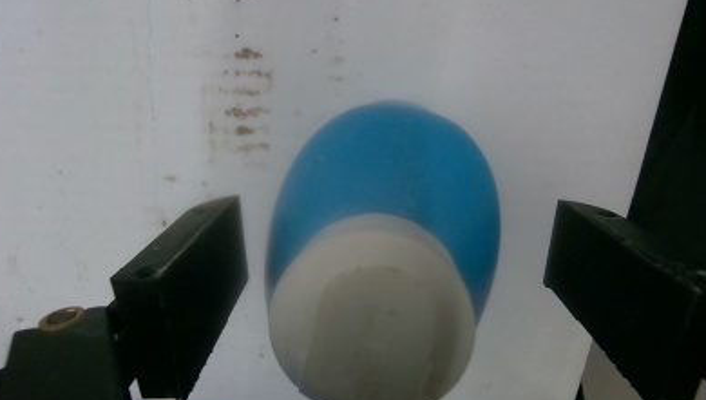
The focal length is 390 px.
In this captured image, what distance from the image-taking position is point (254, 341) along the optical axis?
0.280 m

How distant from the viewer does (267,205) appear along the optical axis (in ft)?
0.842

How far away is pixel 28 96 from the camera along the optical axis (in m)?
0.258

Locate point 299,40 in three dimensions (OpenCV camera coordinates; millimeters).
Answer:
(-31, -94, 232)

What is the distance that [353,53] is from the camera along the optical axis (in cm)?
23.1

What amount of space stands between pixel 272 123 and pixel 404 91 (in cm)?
8.3

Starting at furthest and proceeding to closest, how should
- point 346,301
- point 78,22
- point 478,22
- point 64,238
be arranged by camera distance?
point 64,238 → point 78,22 → point 478,22 → point 346,301

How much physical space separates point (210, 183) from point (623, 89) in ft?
0.833

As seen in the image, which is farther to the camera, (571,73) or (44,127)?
(44,127)

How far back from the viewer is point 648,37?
0.213 meters

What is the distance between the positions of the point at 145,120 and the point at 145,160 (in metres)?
0.026

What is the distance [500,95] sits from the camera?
0.227 metres

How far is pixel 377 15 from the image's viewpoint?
0.738 ft

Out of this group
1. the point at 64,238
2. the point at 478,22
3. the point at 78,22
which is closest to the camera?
the point at 478,22

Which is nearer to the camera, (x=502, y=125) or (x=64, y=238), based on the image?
(x=502, y=125)

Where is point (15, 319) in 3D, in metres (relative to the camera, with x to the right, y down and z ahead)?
(-0.258, 0.091, 0.299)

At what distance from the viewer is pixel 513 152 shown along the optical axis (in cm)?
23.4

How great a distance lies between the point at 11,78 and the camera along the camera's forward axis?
0.256 metres

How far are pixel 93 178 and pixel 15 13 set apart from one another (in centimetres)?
10.8

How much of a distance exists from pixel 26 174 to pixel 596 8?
0.372m

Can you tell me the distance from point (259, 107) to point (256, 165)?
0.119 ft

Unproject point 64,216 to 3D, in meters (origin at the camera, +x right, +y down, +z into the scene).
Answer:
(-0.202, 0.011, 0.274)
